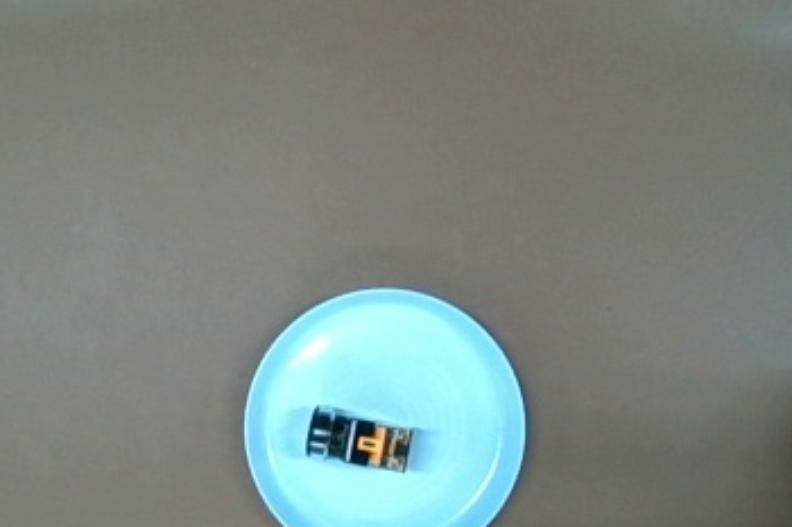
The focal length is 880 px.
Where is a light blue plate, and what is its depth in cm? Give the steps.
Location: (390, 356)
Opposite edges: (245, 429), (523, 429)
Size in pixels = 523 - 245 = 278 px
True size ~ 18.6 cm
Distance = focal length * true size / size in pixels = 880 * 18.6 / 278 = 58.9 cm
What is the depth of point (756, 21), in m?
0.594
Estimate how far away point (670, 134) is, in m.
0.595
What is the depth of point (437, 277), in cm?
60.2
